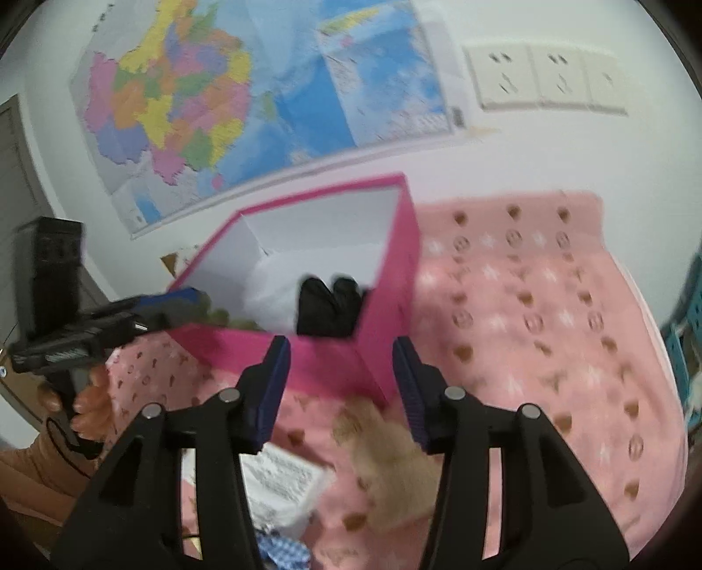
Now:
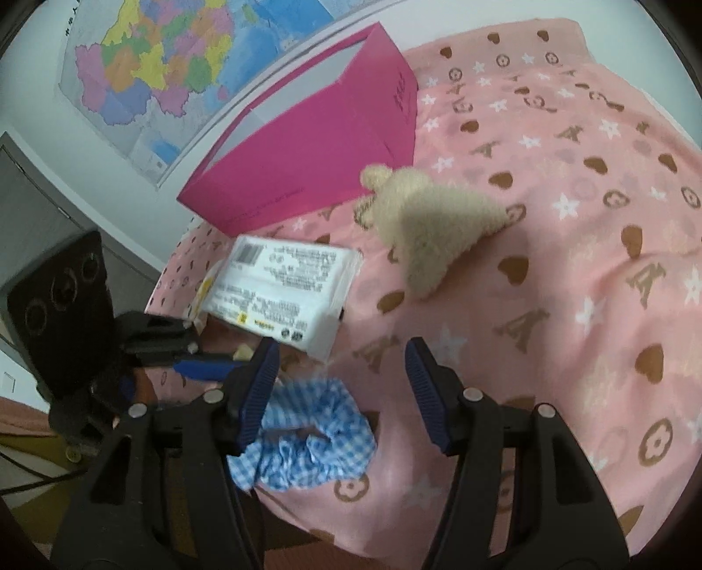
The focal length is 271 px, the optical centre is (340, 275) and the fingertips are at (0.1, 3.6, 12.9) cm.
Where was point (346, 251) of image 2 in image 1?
[321, 470]
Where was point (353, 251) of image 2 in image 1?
[327, 469]
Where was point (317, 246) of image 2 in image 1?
[295, 457]
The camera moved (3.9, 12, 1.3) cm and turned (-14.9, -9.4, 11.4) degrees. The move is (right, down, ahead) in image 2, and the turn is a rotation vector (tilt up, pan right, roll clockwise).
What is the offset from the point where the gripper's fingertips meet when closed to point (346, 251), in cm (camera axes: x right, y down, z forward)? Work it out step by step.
In image 1: (321, 470)
Lens distortion: too large to triangulate
Depth ≈ 19.1 cm
Right of the camera = (x − centre x) × depth / focal length = (346 − 340) × 19.1 / 271 = 0.4 cm
Down from the camera = (y − centre y) × depth / focal length = (251 − 275) × 19.1 / 271 = -1.7 cm
Offset = (right, down, depth) − fingertips = (0.4, -1.7, 19.1) − (0.1, 3.6, 12.9) = (0.3, -5.3, 6.2) cm
Between the fingers? no
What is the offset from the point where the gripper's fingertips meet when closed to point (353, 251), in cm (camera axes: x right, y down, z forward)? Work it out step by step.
In image 1: (327, 469)
Lens distortion: too large to triangulate
Depth ≈ 19.5 cm
Right of the camera = (x − centre x) × depth / focal length = (353 − 340) × 19.5 / 271 = 0.9 cm
Down from the camera = (y − centre y) × depth / focal length = (251 − 275) × 19.5 / 271 = -1.7 cm
Offset = (right, down, depth) − fingertips = (0.9, -1.7, 19.5) − (0.1, 3.6, 12.9) = (0.8, -5.3, 6.6) cm
Between the fingers? no
